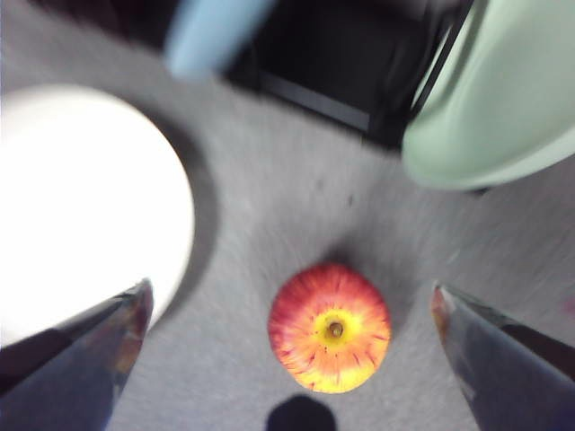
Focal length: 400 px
gripper-frame in-plane gripper move to the green plate at (x=490, y=108): 11cm to the right; 5cm up
sideways offset of the apple at (x=330, y=328) from fingertips: 2cm to the right
end effector to the apple at (x=330, y=328) axial: 7cm
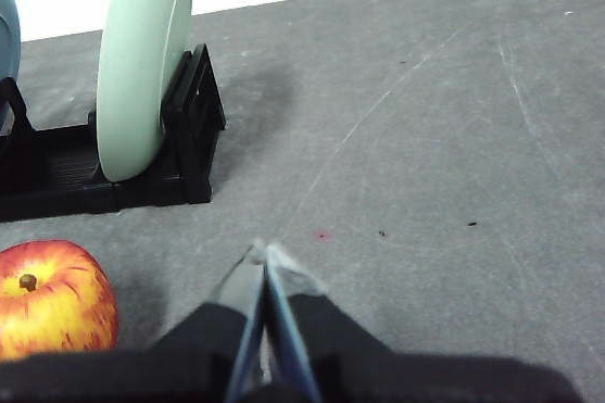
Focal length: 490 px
gripper-frame in-plane gripper move to the apple at (x=35, y=317): 10cm to the left; 6cm down
end effector to the apple at (x=35, y=317) axial: 6cm
